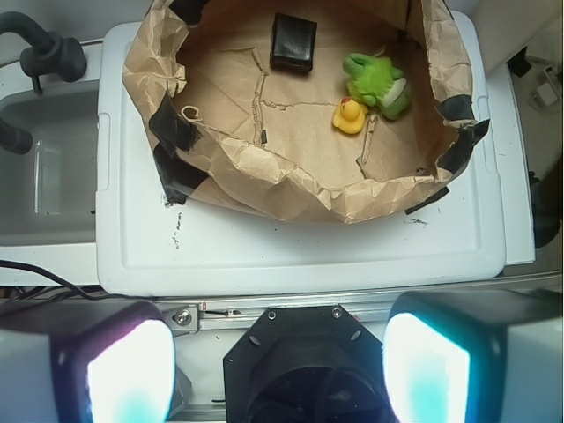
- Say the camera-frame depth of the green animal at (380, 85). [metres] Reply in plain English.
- It's about 0.268 m away.
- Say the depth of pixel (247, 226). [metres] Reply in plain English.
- It's about 0.296 m away.
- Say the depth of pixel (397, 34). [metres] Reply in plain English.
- It's about 0.296 m away.
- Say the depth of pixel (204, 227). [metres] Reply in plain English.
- It's about 0.296 m away.
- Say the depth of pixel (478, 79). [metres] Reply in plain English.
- It's about 0.309 m away.
